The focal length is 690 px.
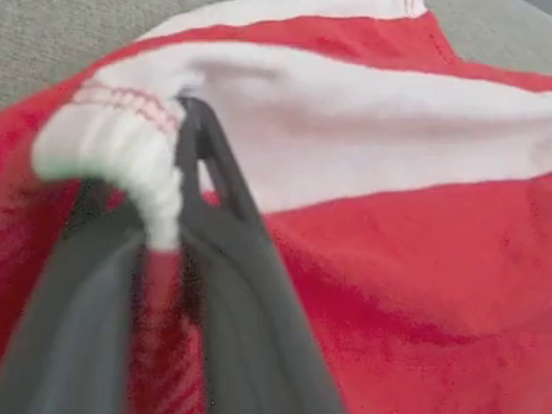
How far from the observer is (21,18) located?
18.6cm

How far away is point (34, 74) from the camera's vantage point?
0.591 ft

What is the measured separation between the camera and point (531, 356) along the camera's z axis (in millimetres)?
201

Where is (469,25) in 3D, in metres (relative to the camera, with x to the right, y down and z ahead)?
(0.108, -0.103, 0.396)

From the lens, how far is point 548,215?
0.680 ft

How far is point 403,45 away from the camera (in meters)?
0.309

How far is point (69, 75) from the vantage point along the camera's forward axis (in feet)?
0.617

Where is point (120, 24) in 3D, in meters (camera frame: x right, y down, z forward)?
(-0.050, -0.059, 0.211)

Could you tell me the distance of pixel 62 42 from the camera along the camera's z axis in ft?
0.629

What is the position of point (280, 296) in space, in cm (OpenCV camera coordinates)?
(0.0, 0.9, 7.6)

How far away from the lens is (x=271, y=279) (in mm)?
77

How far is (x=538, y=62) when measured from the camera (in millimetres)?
431
